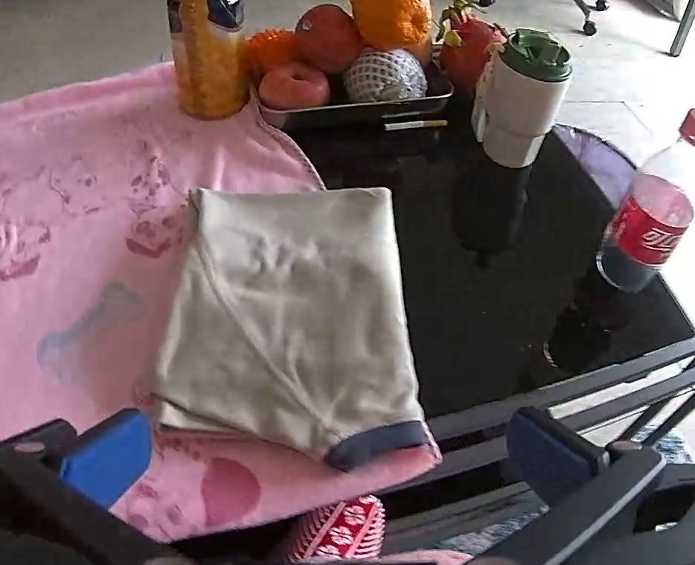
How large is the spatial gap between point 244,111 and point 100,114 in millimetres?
197

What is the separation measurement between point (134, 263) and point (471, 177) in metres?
0.38

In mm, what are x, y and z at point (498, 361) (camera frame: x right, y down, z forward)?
(131, 69, 469)

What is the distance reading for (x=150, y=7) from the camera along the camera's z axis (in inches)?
68.13

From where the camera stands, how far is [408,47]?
62.2 cm

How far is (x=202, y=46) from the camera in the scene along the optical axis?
1.925 ft

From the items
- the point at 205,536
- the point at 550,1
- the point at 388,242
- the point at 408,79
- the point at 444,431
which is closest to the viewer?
the point at 205,536

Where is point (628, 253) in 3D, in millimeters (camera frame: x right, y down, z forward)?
(233, -24, 418)

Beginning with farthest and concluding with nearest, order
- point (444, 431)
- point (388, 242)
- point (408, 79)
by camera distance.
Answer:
point (408, 79) > point (388, 242) > point (444, 431)

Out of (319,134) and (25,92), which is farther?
(25,92)

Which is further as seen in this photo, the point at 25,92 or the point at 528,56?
the point at 25,92

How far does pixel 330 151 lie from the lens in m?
0.63

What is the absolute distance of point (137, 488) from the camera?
0.36 meters

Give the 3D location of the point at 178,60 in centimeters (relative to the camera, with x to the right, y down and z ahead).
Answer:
(-20.3, -26.8, 61.1)

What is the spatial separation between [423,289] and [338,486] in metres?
0.20

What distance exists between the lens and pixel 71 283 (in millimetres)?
477

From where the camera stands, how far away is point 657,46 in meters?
1.87

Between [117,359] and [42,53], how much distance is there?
1.60 m

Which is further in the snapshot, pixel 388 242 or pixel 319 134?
pixel 319 134

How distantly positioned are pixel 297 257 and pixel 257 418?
0.489ft

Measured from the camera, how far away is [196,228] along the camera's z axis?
19.19 inches

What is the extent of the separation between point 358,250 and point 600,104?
1394 mm

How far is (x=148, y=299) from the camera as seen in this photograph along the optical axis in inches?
18.59
